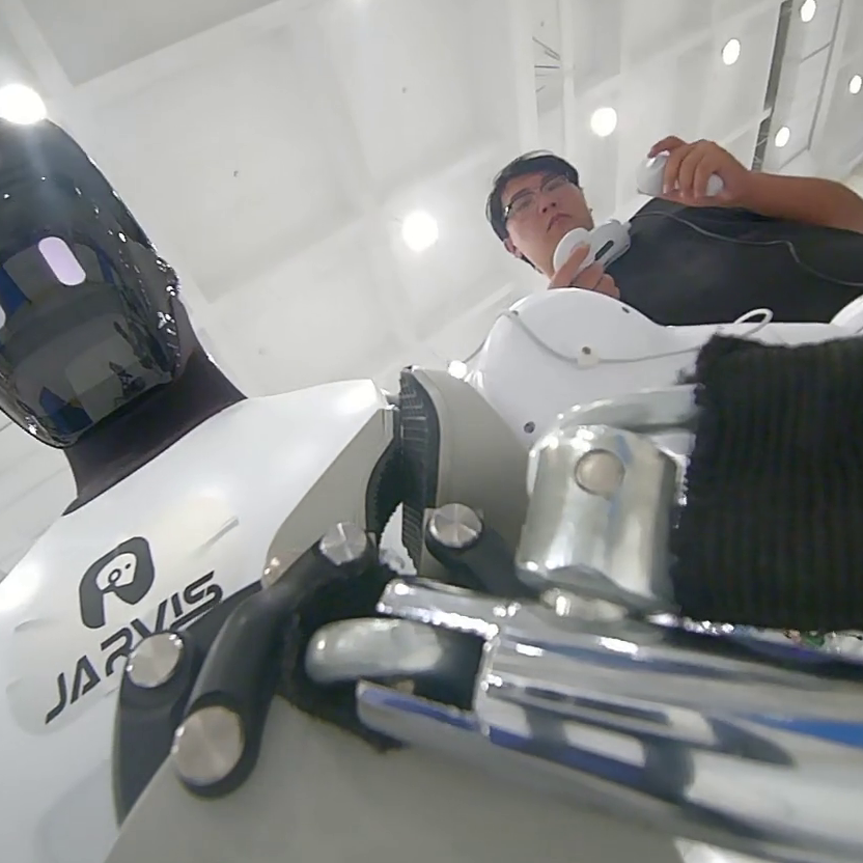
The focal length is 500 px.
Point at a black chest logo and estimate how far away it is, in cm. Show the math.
Location: (117, 582)
Opposite edges: (79, 606), (152, 557)
Span in pixels = sqrt((152 - 79)^2 + (606 - 557)^2) = 88 px
True span ≈ 3.2 cm
Depth = focal length * true span / span in pixels = 500 * 3.2 / 88 = 18.2 cm
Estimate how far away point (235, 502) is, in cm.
20.8
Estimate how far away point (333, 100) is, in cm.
319.9
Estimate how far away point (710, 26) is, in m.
3.546
